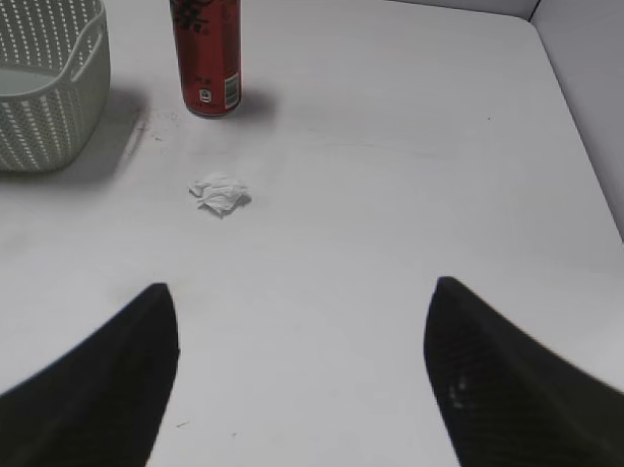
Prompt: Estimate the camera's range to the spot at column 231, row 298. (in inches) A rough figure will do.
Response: about 13 in

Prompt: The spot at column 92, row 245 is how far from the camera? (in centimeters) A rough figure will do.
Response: about 36 cm

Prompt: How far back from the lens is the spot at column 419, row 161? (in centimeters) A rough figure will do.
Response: about 44 cm

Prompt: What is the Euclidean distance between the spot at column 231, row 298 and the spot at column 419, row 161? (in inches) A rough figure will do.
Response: about 8 in

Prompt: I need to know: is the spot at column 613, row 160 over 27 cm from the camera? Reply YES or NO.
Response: YES

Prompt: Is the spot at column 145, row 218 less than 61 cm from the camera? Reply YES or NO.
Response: YES

